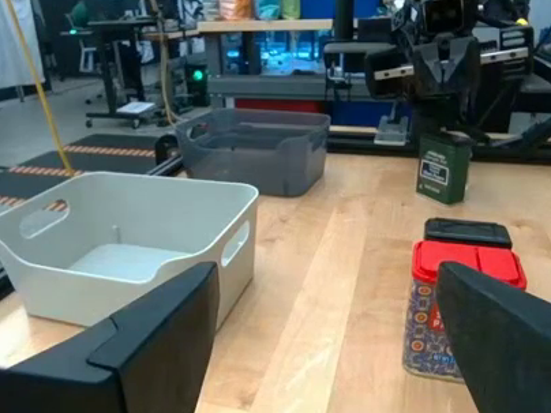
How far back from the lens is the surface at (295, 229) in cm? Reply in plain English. 49.5 cm or so.
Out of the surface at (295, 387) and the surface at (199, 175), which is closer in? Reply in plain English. The surface at (295, 387) is closest.
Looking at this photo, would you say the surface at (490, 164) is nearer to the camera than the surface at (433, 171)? No
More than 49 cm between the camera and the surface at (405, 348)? No
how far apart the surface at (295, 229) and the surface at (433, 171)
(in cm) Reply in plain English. Estimated: 19.5 cm.
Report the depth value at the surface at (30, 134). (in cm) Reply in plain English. About 446.8 cm from the camera.
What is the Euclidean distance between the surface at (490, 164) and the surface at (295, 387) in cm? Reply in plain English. That's roughly 53.2 cm.
